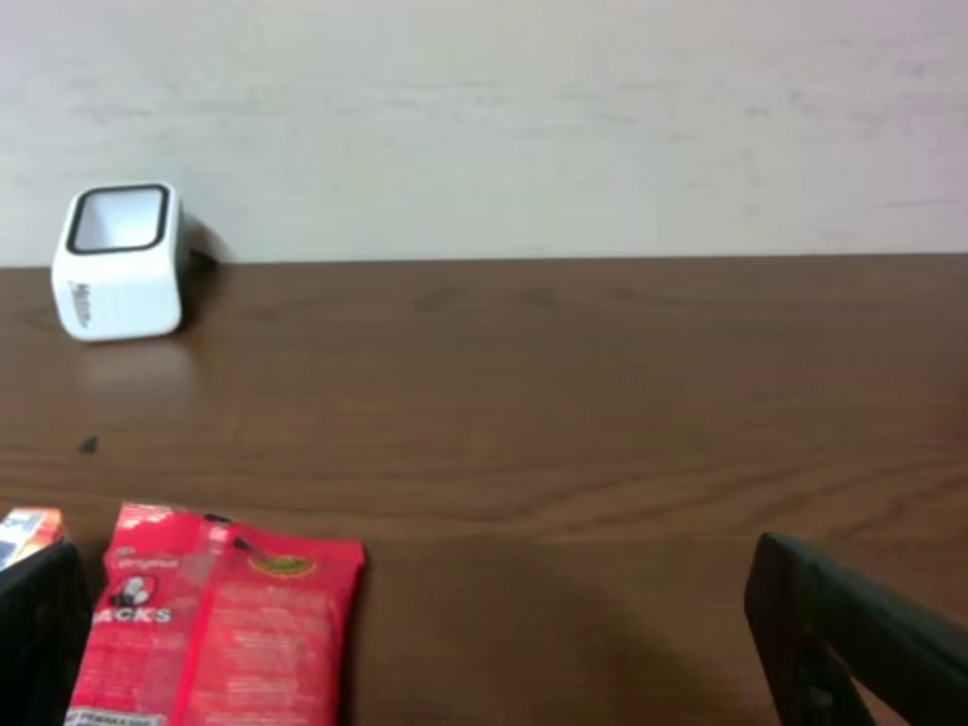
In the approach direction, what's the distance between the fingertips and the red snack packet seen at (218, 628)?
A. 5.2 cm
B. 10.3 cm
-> B.
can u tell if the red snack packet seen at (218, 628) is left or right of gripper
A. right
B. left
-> B.
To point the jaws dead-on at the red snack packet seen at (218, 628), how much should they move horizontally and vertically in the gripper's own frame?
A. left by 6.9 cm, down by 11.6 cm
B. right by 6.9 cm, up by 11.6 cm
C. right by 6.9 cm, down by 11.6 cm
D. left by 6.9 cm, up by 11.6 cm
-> A.
